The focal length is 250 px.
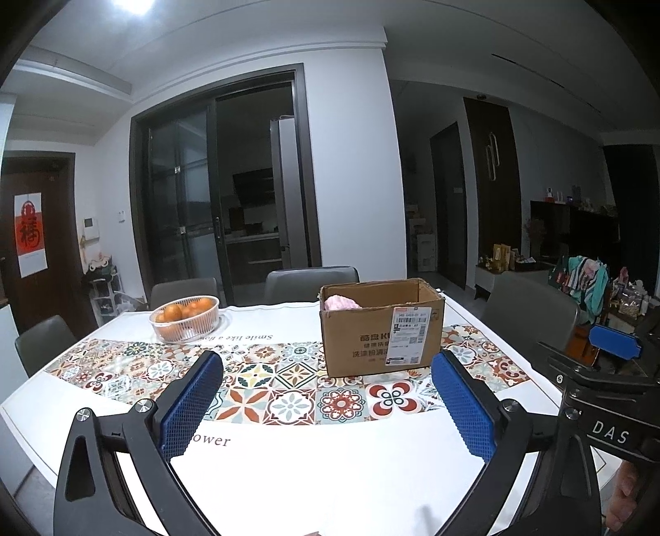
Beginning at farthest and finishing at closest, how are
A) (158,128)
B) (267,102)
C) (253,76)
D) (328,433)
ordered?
(267,102) > (158,128) > (253,76) > (328,433)

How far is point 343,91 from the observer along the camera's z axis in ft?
4.491

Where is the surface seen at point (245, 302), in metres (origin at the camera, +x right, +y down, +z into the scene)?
(-0.983, 0.259, 2.939)

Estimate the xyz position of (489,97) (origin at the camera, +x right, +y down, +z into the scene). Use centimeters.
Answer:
(179.6, -201.5, 180.8)

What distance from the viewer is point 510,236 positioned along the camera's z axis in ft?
7.580

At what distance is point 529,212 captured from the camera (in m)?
2.216

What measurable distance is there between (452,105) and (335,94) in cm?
183.2

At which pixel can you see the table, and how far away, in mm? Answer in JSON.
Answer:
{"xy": [289, 474], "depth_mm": 264}

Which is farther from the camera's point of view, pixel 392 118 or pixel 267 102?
pixel 267 102

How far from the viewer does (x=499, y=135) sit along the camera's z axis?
2002mm

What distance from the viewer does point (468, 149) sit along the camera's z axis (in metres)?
2.186

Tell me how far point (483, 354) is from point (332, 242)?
1302 millimetres

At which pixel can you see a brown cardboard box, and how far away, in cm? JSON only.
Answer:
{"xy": [382, 326], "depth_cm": 43.9}

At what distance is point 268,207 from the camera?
3743mm

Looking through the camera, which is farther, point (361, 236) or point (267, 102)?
point (267, 102)

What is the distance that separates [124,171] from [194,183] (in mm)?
737

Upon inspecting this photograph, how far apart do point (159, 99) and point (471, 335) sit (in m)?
2.486

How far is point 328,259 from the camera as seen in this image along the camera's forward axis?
1694 mm

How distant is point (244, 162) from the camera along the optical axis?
338.0 centimetres
